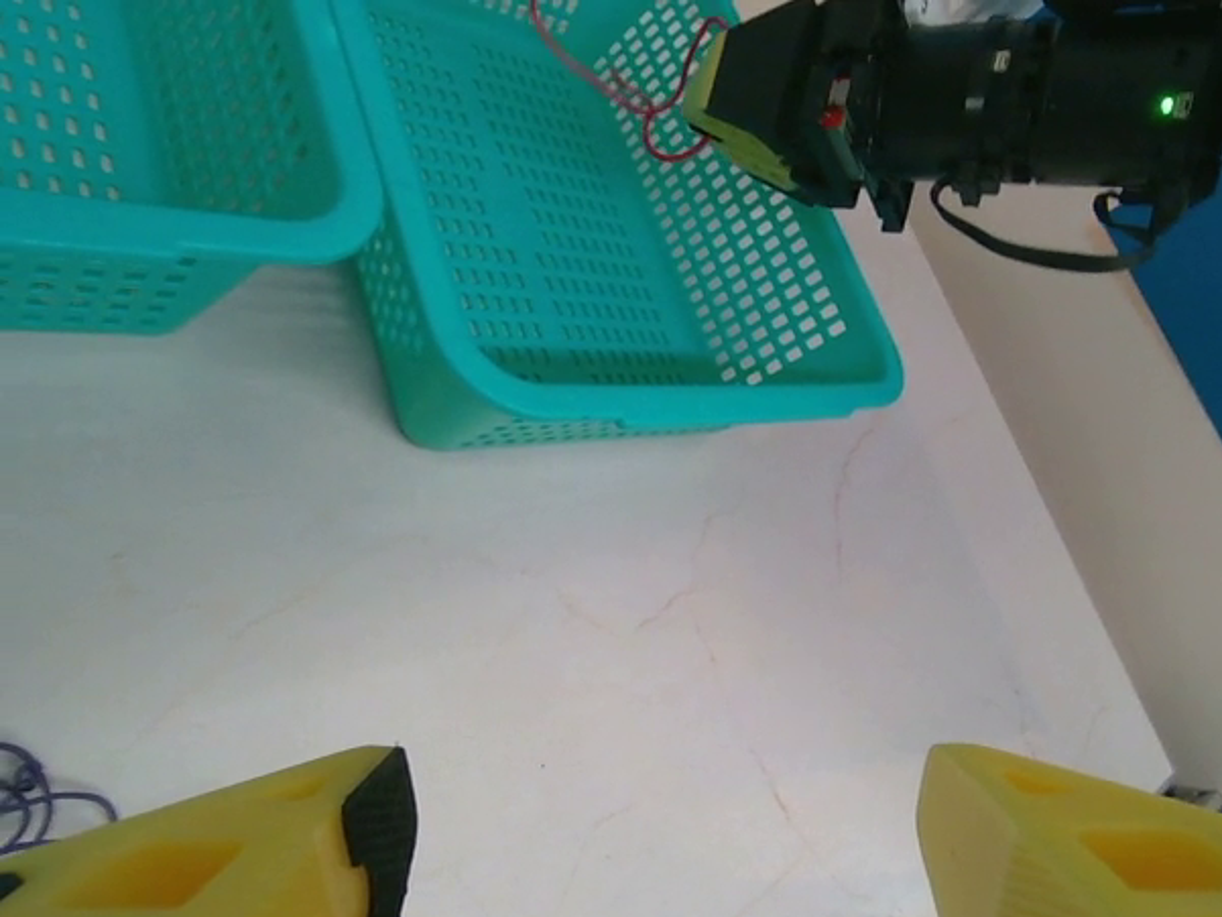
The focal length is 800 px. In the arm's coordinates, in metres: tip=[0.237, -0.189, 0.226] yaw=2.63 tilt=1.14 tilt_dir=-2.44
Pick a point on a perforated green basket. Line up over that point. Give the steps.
Perforated green basket: at (184, 137)
Going straight down, the gripper lands at: (235, 914)
Gap right in the picture ≈ -0.093 m
Gap up in the picture ≈ 0.258 m
Picture right, in the arm's axes = (cos(yaw), sin(yaw)) = (cos(2.63), sin(2.63)) = (-0.872, 0.490)
Picture up, in the arm's axes = (-sin(yaw), cos(yaw)) = (-0.490, -0.872)
Move = gap right × picture right + gap up × picture up = -0.093 × (-0.872, 0.490) + 0.258 × (-0.490, -0.872) = (-0.045, -0.271) m
New position = tip + move = (0.237, -0.189) + (-0.045, -0.271) = (0.192, -0.460) m
Length of the move = √((-0.045)² + (-0.271)²) = 0.275 m
Lined up to begin with (within 0.02 m)? 0.275 ≥ 0.02, so no
